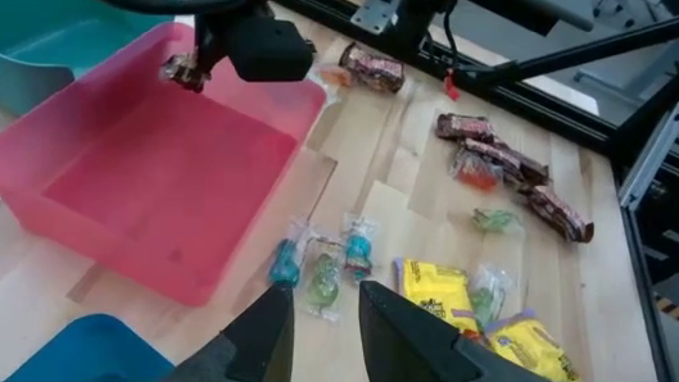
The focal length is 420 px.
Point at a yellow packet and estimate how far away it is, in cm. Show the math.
Pixel: (433, 283)
Edge pixels: (395, 262), (471, 307)
Size in pixels = sqrt((471 - 395)^2 + (307 - 262)^2) = 88 px
Real size: about 7.5 cm
Distance = focal length * real size / size in pixels = 420 * 7.5 / 88 = 35.8 cm
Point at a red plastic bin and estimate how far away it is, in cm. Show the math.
Pixel: (134, 171)
Edge pixels: (50, 98), (265, 202)
Size in pixels = sqrt((265 - 50)^2 + (202 - 98)^2) = 239 px
Real size: about 19.6 cm
Distance = focal length * real size / size in pixels = 420 * 19.6 / 239 = 34.4 cm
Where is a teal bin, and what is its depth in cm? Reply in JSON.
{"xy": [25, 40], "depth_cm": 43.3}
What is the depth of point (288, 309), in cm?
8.6
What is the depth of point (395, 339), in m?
0.078
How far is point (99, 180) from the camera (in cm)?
36.4
